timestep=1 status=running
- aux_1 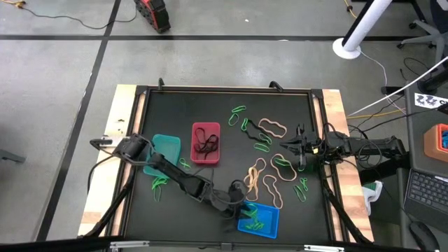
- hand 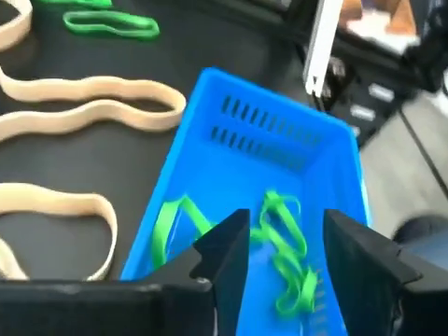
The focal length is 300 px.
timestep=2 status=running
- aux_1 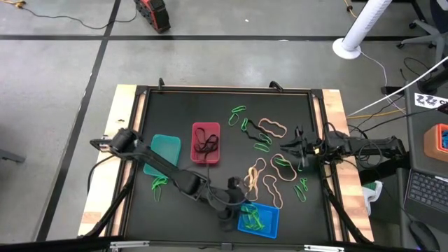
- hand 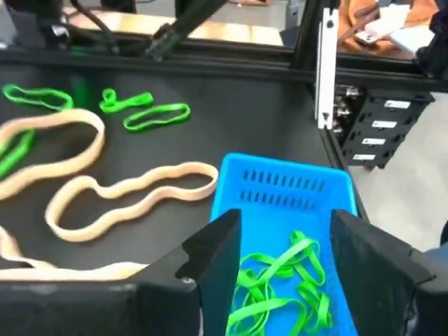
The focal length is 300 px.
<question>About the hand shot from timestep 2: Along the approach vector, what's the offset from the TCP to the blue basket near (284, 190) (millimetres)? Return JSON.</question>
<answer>{"answer_mm": 166}</answer>
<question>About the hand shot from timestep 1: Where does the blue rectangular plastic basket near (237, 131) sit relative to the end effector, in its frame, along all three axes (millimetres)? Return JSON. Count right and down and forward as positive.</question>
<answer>{"right_mm": -27, "down_mm": -7, "forward_mm": 123}</answer>
